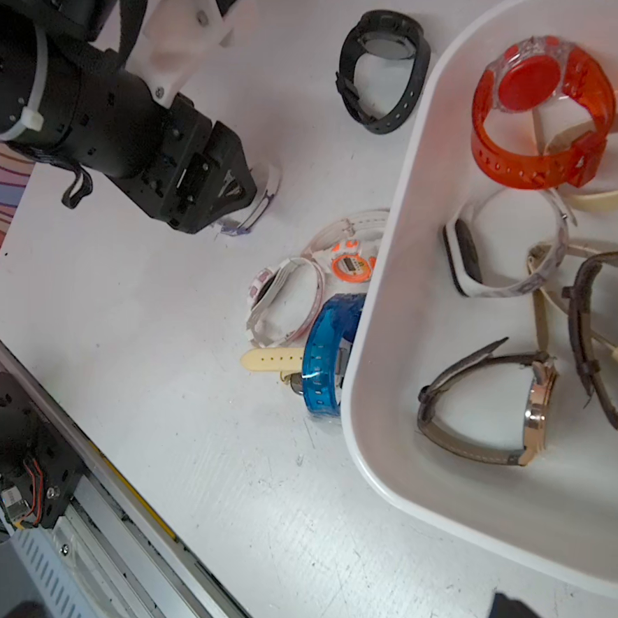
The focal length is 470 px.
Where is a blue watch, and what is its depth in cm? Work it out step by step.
Location: (340, 314)
Edges: (314, 414), (341, 294)
Size in the image = √((341 − 314)² + (414 − 294)²) = 123 px
Real size ≈ 6.8 cm
Distance = focal length × real size ÷ size in the image = 470 × 6.8 ÷ 123 = 26.0 cm
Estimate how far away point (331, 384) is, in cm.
26.0
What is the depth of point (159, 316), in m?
0.43
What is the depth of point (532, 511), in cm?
23.8
